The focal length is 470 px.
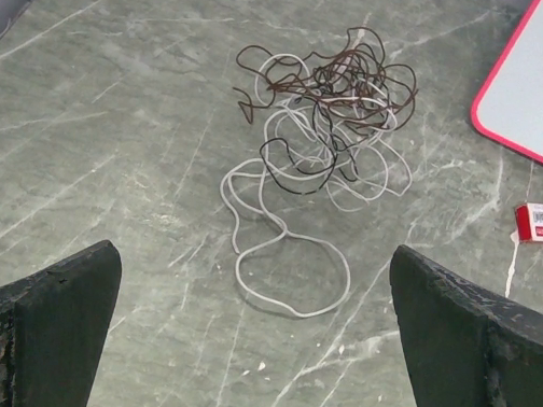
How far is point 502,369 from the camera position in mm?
77

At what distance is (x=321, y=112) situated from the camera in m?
0.442

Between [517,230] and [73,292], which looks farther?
[517,230]

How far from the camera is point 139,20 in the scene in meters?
0.424

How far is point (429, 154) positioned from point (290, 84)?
15.3 cm

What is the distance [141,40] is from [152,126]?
8.7 centimetres

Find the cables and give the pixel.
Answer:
[323, 112]

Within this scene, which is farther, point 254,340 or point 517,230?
point 517,230

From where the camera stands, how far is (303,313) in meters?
0.379

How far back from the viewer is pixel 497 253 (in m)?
0.441

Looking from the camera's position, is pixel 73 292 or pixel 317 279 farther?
pixel 317 279

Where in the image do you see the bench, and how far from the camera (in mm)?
[87,150], 377 mm

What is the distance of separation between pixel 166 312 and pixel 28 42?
25.7 centimetres

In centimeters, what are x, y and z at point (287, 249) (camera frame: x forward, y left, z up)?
(39.2, -1.3, -3.8)

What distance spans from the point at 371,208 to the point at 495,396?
0.348 meters

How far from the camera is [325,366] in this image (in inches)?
14.63

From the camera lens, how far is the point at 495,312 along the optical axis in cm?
8.9

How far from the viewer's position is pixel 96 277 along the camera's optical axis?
12.9cm

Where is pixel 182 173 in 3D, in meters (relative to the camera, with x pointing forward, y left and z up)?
(0.390, 0.074, 0.025)
